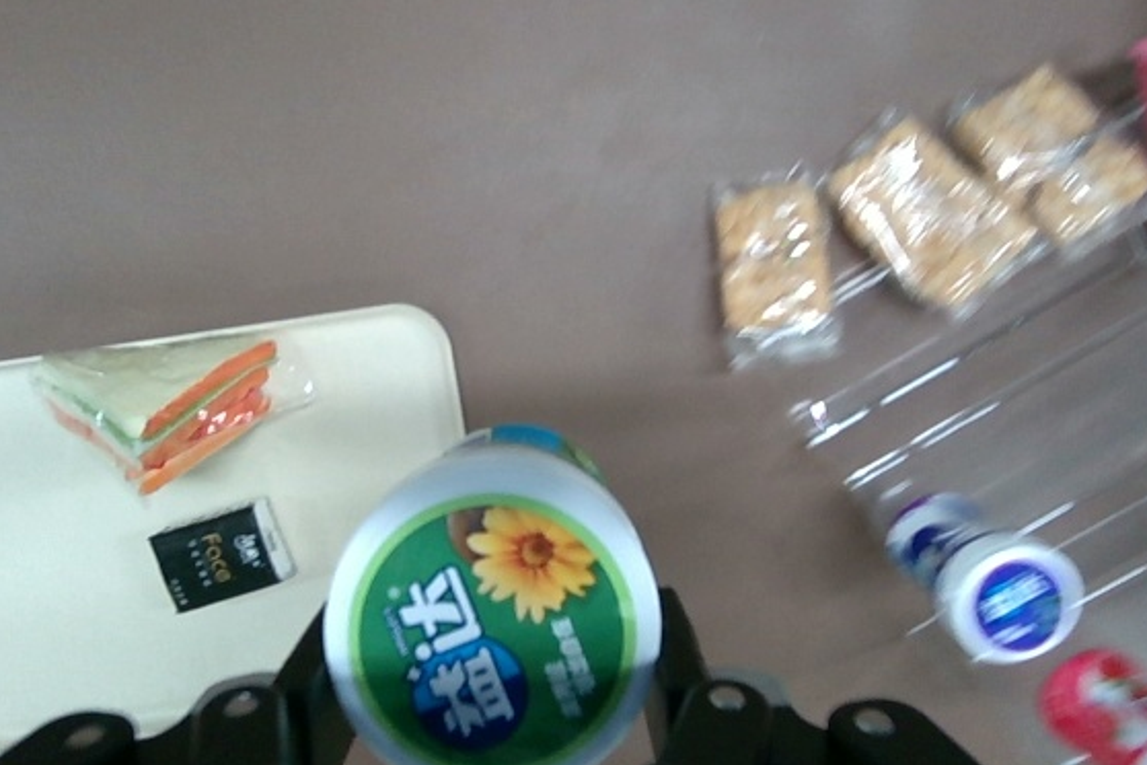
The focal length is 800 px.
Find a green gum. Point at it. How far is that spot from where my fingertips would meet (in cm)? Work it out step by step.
Where the fingertips would meet: at (510, 619), depth ≈ 15.5 cm
Green gum: at (494, 615), depth ≈ 12.8 cm
Forward = object depth - fingertip depth = 12.8 - 15.5 = -2.7 cm
Right of the fingertips ≈ -0.1 cm
Down from the fingertips ≈ -1.0 cm
Total distance = sqrt(forward^2 + right^2 + down^2) = sqrt((-2.7)^2 + (-0.1)^2 + (-1.0)^2) = 2.9 cm
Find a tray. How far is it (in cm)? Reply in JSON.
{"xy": [17, 531], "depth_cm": 52.4}
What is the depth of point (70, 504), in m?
0.522
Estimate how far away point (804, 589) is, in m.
0.528
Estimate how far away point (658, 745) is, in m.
0.118
